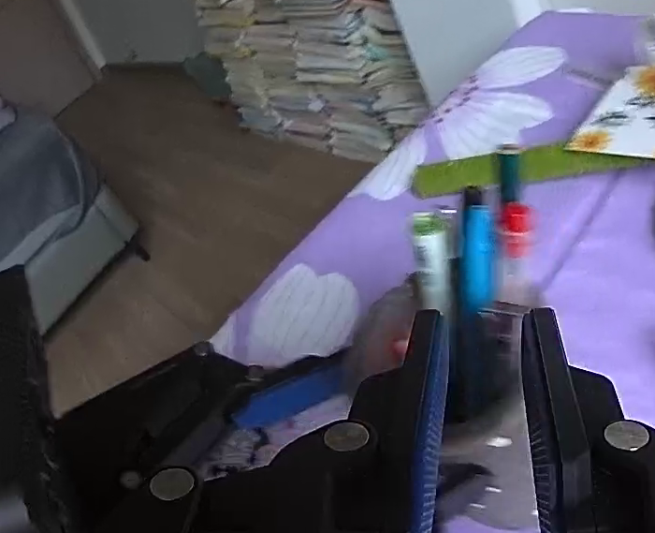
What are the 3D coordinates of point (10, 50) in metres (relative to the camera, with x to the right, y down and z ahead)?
(-2.154, -1.240, 3.168)

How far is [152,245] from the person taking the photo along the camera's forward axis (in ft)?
5.35

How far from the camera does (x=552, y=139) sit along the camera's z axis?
1.236 feet

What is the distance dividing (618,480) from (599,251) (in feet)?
0.82

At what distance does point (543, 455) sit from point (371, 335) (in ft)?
0.39

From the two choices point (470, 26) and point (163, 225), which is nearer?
point (470, 26)

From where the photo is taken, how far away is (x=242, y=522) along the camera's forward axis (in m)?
0.08

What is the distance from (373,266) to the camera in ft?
1.21

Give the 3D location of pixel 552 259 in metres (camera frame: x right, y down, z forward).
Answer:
(0.125, -0.002, 0.305)

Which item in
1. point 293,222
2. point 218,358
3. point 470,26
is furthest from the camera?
point 293,222

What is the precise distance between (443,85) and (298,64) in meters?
0.56

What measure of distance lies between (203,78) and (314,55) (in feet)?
2.82

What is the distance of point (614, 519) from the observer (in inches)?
2.57

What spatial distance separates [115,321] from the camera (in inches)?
56.73

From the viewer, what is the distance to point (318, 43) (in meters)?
1.24

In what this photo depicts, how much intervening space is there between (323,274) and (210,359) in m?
0.17

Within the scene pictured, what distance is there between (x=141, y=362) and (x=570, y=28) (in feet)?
3.73

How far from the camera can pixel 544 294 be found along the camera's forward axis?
0.962 ft

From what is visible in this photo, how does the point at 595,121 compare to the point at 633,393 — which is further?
the point at 595,121

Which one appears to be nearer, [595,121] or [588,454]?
[588,454]

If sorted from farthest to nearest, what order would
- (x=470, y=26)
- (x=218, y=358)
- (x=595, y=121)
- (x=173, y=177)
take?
(x=173, y=177) > (x=470, y=26) > (x=595, y=121) > (x=218, y=358)

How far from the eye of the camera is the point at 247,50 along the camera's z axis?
151.1cm

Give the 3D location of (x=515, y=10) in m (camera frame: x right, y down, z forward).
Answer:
(0.245, -0.346, 0.696)
